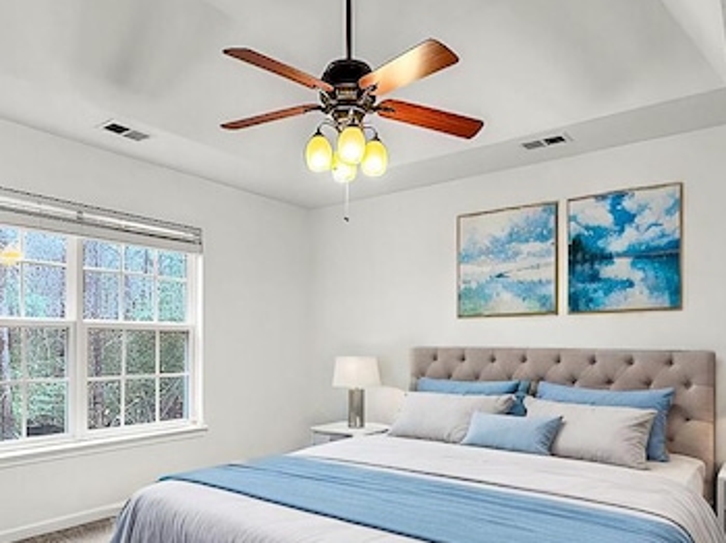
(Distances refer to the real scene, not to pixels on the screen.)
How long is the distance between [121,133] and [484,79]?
229cm

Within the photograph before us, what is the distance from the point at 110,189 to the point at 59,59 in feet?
3.65

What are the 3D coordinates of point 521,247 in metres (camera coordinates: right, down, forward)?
(1.15, -0.14, 4.44)

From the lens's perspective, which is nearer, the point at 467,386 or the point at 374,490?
the point at 374,490

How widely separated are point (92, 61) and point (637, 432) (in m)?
3.56

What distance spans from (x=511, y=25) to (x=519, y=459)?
242cm

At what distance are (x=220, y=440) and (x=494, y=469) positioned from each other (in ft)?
8.39

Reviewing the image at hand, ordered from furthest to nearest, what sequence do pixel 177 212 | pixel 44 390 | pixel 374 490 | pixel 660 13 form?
pixel 177 212, pixel 44 390, pixel 660 13, pixel 374 490

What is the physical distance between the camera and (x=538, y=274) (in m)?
4.34

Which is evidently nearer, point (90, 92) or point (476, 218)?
point (90, 92)

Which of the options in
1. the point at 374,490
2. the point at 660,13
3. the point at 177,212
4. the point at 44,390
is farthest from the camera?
the point at 177,212

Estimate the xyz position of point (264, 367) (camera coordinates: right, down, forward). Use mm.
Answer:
(-873, 876, 5184)

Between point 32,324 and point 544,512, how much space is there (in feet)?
10.7

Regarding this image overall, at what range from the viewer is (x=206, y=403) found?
15.2ft

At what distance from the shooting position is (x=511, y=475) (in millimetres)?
2855

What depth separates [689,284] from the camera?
3.79 m

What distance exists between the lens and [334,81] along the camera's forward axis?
8.10 ft

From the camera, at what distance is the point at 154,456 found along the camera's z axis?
167 inches

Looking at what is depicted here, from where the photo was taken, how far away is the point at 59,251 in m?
3.97

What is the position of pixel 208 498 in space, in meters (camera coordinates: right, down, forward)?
(-0.69, 1.02, 2.54)

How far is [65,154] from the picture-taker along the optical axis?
13.0 feet

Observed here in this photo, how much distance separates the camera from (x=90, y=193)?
160 inches

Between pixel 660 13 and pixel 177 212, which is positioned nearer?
pixel 660 13
